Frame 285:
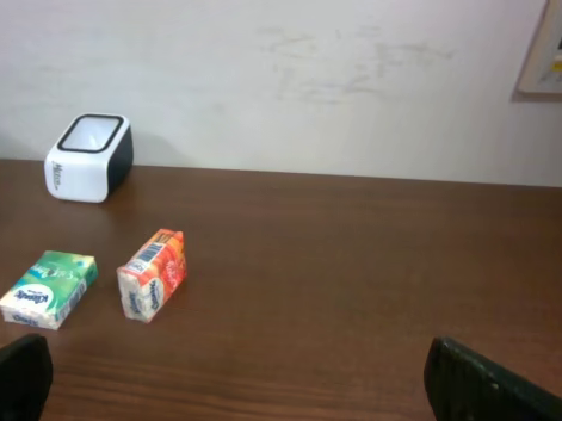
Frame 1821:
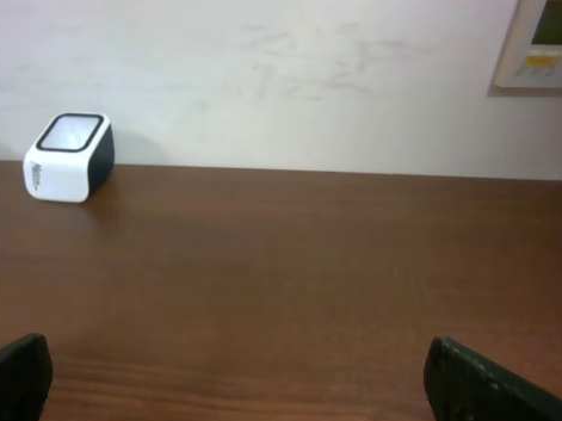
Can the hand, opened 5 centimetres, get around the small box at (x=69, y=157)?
No.
